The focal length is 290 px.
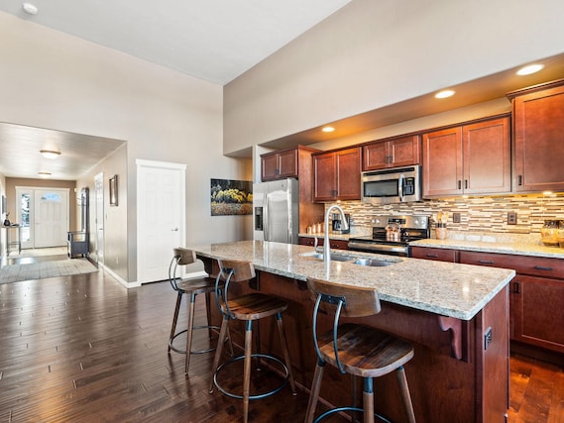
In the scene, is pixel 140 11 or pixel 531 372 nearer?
pixel 531 372

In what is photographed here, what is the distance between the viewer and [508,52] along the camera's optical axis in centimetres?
241

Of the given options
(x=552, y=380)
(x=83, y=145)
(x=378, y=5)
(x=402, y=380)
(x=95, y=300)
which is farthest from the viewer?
(x=83, y=145)

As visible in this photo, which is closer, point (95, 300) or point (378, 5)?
point (378, 5)

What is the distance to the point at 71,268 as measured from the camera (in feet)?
20.9

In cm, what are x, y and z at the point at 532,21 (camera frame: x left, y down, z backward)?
(-199, -151, -230)

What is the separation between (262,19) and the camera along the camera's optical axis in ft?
12.8

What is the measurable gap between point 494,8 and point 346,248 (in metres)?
2.82

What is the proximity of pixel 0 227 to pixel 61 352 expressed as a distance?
7.17m

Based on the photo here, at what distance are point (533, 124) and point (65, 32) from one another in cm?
584

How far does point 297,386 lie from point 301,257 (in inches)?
35.2

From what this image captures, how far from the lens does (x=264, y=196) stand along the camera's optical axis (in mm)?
4906

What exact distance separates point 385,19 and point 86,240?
876 centimetres

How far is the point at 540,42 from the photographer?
7.44 ft

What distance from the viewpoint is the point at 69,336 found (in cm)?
291

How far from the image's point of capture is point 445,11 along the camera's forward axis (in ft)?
8.97

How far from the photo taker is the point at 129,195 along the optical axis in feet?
15.9

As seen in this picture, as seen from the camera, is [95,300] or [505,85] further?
[95,300]

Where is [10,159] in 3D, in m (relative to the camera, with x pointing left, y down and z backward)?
(6.03, -1.14, -6.42)

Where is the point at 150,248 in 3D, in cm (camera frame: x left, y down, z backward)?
(232, 64, -509)

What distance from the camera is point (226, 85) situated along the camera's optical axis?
5885mm

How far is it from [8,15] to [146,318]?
4312 mm

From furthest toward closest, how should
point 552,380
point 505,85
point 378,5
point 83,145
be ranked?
point 83,145 > point 378,5 > point 505,85 > point 552,380
